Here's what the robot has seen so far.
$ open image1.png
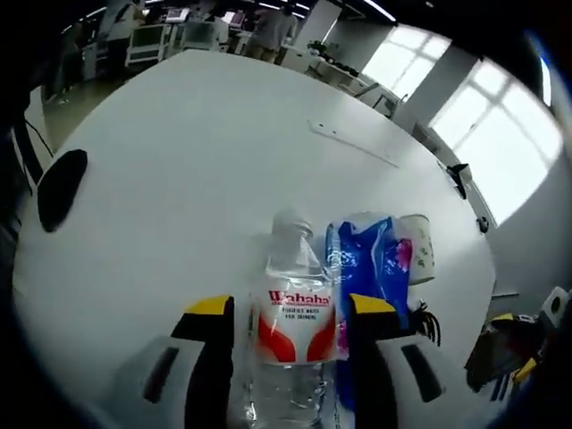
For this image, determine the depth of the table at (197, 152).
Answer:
Seen from the camera, the table at (197, 152) lies at a depth of 19.9 centimeters.
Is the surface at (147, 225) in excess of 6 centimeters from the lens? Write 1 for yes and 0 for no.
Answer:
1
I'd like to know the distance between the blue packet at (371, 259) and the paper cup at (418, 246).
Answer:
Straight-line distance, the blue packet at (371, 259) to the paper cup at (418, 246): 8.3 centimeters.
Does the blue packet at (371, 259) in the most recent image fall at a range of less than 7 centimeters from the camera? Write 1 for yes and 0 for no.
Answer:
0
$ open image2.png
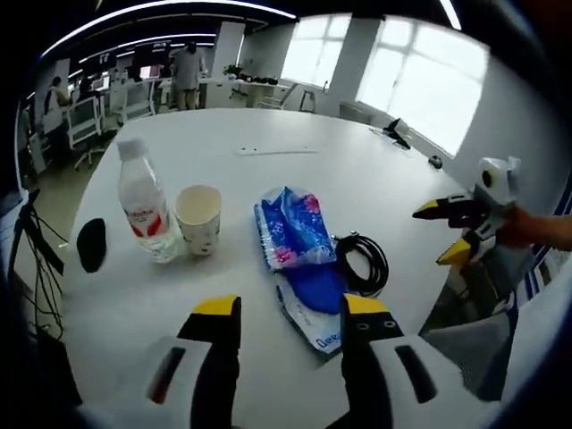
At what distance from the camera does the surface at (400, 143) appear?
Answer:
The camera depth at the surface at (400, 143) is 139.8 centimeters.
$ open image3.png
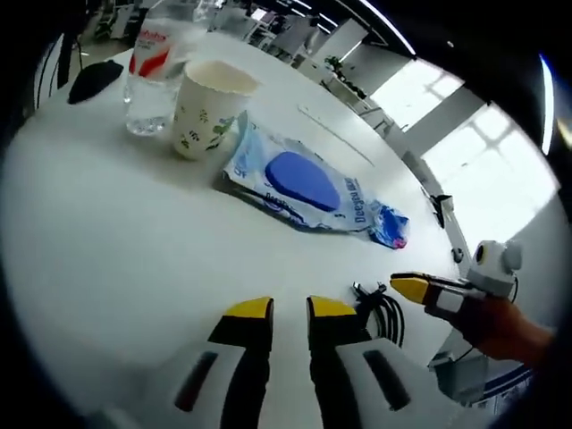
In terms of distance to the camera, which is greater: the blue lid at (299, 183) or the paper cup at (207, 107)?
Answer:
Between the blue lid at (299, 183) and the paper cup at (207, 107), the greater distance from the camera belongs to the blue lid.
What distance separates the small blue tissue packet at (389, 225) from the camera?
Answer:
The camera depth at the small blue tissue packet at (389, 225) is 33.5 centimeters.
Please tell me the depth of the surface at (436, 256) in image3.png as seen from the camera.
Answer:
The image puts the surface at (436, 256) in image3.png at a depth of 58.8 centimeters.
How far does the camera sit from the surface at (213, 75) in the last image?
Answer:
From where the picture was taken, the surface at (213, 75) in the last image is about 12.9 centimeters away.
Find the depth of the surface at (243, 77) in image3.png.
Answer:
The surface at (243, 77) in image3.png appears at a camera distance of 13.9 centimeters.
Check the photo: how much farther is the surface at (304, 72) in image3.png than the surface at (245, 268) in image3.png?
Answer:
The camera's distance to the surface at (304, 72) in image3.png is greater than its distance to the surface at (245, 268) in image3.png by 227.9 centimeters.
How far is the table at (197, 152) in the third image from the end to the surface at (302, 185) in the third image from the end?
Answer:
The table at (197, 152) in the third image from the end and the surface at (302, 185) in the third image from the end sit about 13.9 centimeters from each other.
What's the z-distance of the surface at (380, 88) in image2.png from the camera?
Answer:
From the lens, the surface at (380, 88) in image2.png is about 211.9 centimeters away.
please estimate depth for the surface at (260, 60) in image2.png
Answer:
The camera sees the surface at (260, 60) in image2.png at a depth of 423.5 centimeters.
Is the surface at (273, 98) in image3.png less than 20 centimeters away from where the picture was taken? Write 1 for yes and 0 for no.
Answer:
0
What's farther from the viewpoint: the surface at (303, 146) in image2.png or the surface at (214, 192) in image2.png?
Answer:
Out of the surface at (303, 146) in image2.png and the surface at (214, 192) in image2.png, the one further from the camera is the surface at (303, 146) in image2.png.
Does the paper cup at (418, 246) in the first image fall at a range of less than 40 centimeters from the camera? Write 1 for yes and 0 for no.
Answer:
1
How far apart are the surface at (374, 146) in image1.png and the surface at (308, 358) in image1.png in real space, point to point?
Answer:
The distance from the surface at (374, 146) in image1.png to the surface at (308, 358) in image1.png is 51.5 centimeters.
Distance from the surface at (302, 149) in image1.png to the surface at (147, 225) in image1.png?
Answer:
Measured in 3D, the distance from the surface at (147, 225) in image1.png to the surface at (302, 149) in image1.png is 24.1 centimeters.
